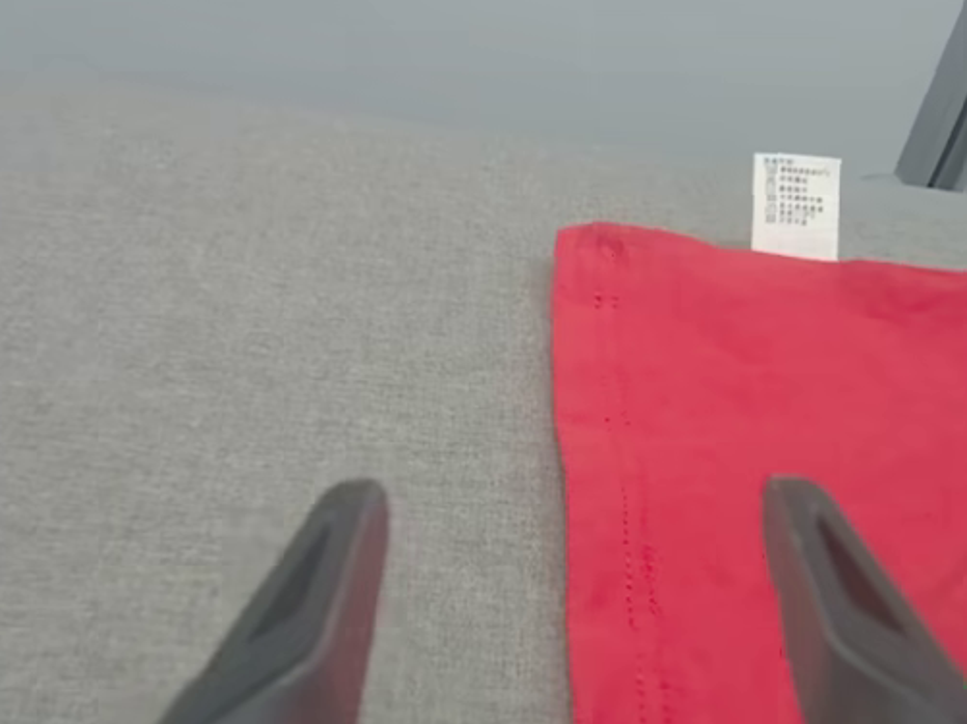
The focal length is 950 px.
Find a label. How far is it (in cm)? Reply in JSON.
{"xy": [794, 176], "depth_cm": 27.3}
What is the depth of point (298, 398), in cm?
21.5
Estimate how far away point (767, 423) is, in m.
0.23
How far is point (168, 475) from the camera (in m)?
0.19
